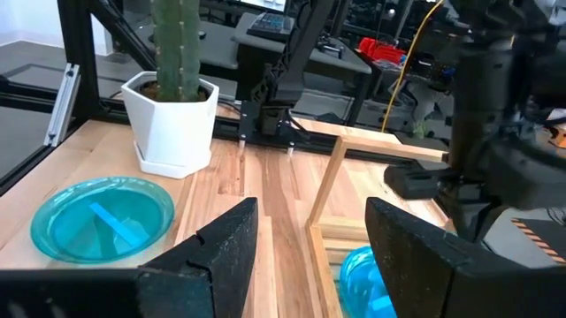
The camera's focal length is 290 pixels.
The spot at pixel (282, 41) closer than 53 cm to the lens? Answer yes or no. No.
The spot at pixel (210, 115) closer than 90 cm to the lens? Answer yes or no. Yes.
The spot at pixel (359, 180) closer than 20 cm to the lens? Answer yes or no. No.
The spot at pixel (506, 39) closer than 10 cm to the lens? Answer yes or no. No.
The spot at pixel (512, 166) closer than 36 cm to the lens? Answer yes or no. Yes.
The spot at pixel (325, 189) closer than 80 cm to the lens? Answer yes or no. Yes.
